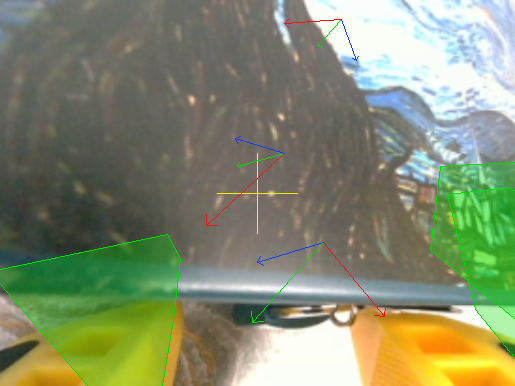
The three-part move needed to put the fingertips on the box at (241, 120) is 0.2 inches left, 2.4 inches up and 0.7 inches back.
